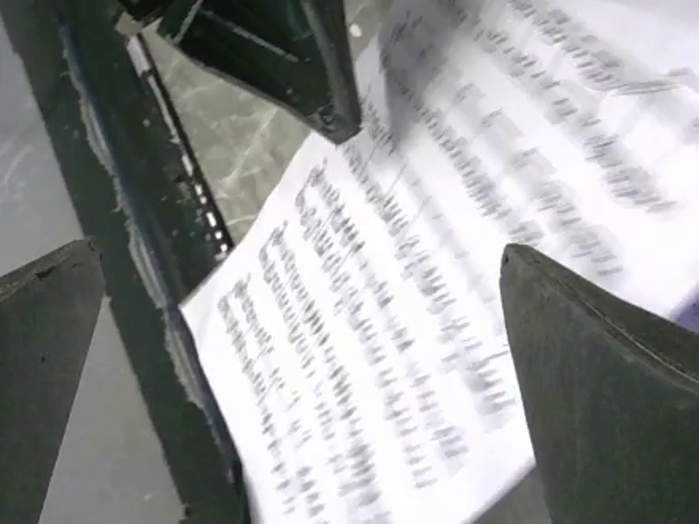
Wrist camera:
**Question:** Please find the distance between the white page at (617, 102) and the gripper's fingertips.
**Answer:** The fingertips are 16.7 centimeters from the white page at (617, 102).

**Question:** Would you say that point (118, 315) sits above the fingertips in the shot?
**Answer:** No.

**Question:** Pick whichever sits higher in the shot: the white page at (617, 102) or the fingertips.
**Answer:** In the shot, the white page at (617, 102) appears higher than the fingertips.

